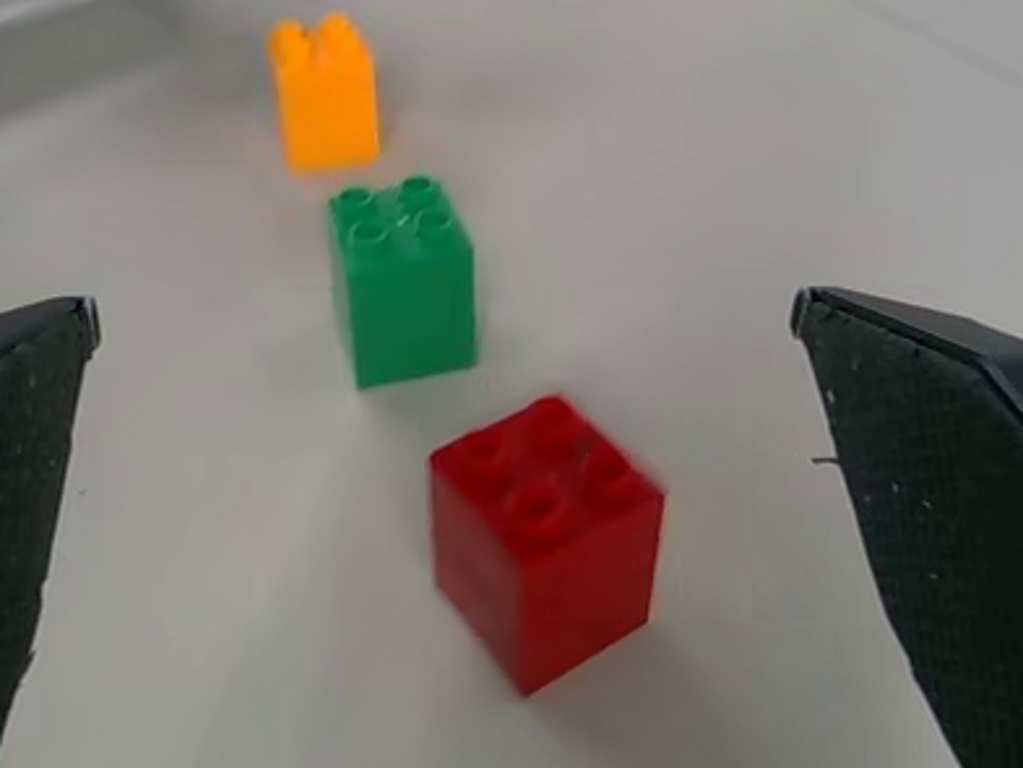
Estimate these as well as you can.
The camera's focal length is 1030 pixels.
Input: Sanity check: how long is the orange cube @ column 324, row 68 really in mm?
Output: 47 mm
